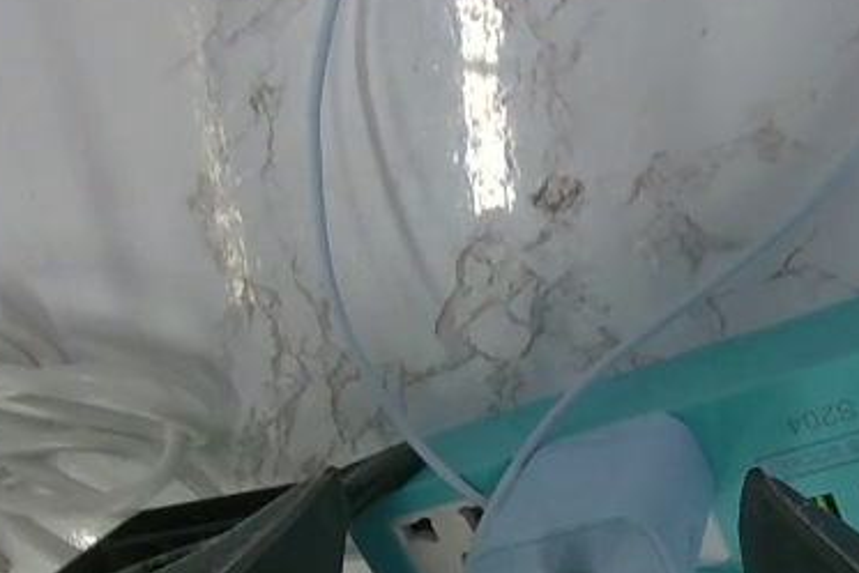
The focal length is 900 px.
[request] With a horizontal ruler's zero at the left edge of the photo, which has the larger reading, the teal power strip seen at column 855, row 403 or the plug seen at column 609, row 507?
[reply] the teal power strip
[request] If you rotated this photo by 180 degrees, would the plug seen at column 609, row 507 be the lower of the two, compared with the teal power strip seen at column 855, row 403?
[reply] no
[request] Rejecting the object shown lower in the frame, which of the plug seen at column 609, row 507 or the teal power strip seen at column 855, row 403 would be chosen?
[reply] the teal power strip
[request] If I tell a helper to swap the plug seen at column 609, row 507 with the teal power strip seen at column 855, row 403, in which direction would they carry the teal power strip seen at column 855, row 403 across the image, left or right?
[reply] left
